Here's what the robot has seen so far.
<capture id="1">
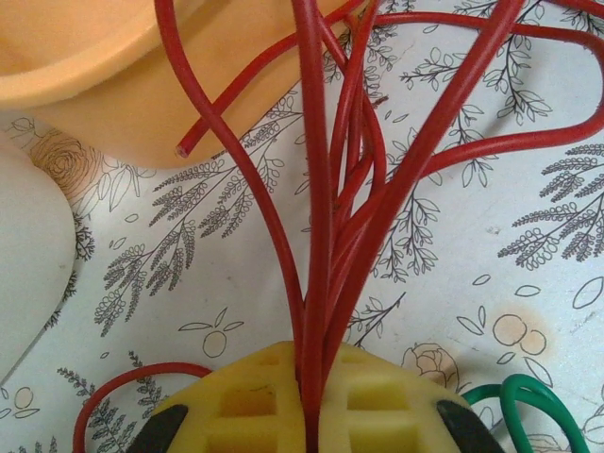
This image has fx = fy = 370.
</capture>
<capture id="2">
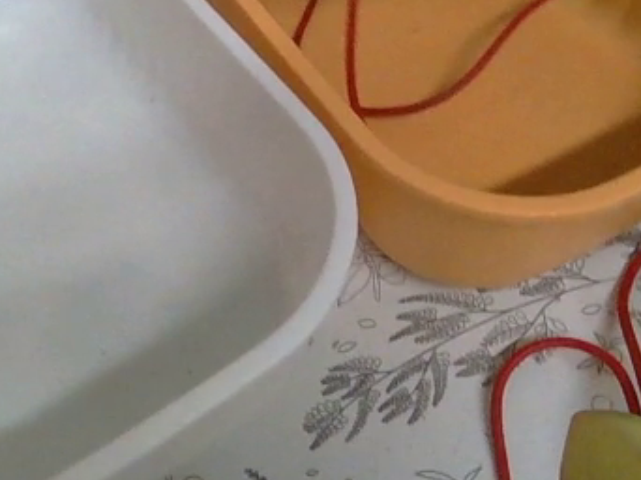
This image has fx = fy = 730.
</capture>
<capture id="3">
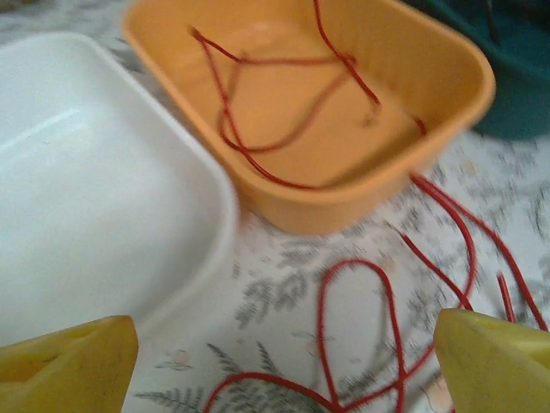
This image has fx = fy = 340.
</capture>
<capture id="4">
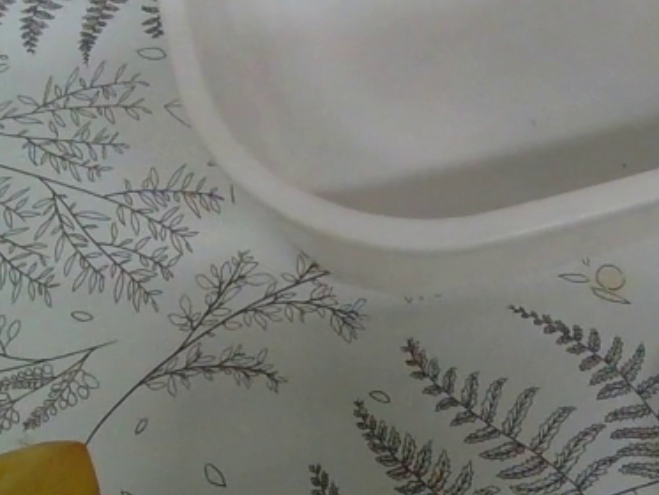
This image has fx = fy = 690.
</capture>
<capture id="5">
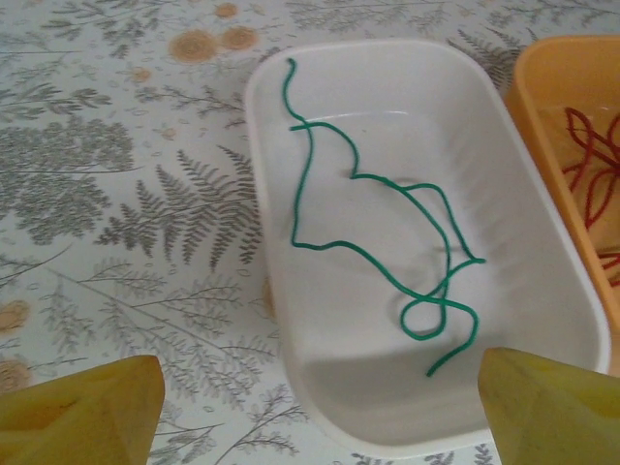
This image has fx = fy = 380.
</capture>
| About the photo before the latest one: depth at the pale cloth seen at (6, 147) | 20.7 cm |
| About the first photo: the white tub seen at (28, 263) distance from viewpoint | 11.3 cm |
